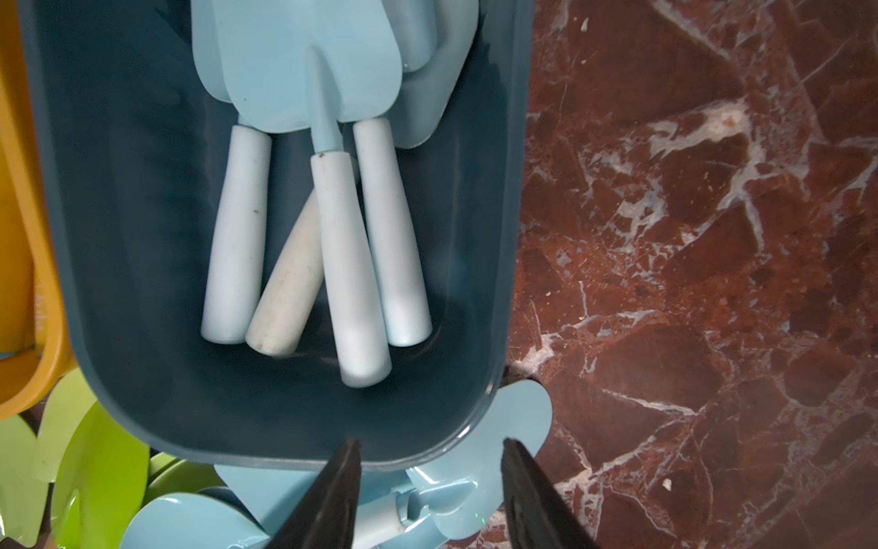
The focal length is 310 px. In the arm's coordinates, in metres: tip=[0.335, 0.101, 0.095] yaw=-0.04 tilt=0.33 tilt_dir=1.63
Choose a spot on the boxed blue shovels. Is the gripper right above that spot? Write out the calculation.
Boxed blue shovels: at (309, 61)
Spot straight below the gripper: (438, 354)
Gap right in the picture ≈ -0.053 m
Gap up in the picture ≈ 0.127 m
Picture right, in the arm's axes = (cos(yaw), sin(yaw)) = (cos(-0.04), sin(-0.04)) = (0.999, -0.040)
Picture up, in the arm's axes = (-sin(yaw), cos(yaw)) = (0.040, 0.999)
Move = gap right × picture right + gap up × picture up = -0.053 × (0.999, -0.040) + 0.127 × (0.040, 0.999) = (-0.048, 0.129) m
Target = tip + move = (0.335, 0.101) + (-0.048, 0.129) = (0.287, 0.230) m
Distance to move = √((-0.048)² + 0.129²) = 0.138 m
Lined up (within 0.02 m)? 0.138 ≥ 0.02, so no
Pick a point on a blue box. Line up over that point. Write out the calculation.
Blue box: at (119, 213)
Spot straight below the gripper: (438, 354)
Gap right in the picture ≈ -0.135 m
Gap up in the picture ≈ 0.069 m
Picture right, in the arm's axes = (cos(yaw), sin(yaw)) = (cos(-0.04), sin(-0.04)) = (0.999, -0.040)
Picture up, in the arm's axes = (-sin(yaw), cos(yaw)) = (0.040, 0.999)
Move = gap right × picture right + gap up × picture up = -0.135 × (0.999, -0.040) + 0.069 × (0.040, 0.999) = (-0.132, 0.074) m
Target = tip + move = (0.335, 0.101) + (-0.132, 0.074) = (0.203, 0.175) m
Distance to move = √((-0.132)² + 0.074²) = 0.151 m
Lined up to begin with (within 0.02 m)? 0.151 ≥ 0.02, so no
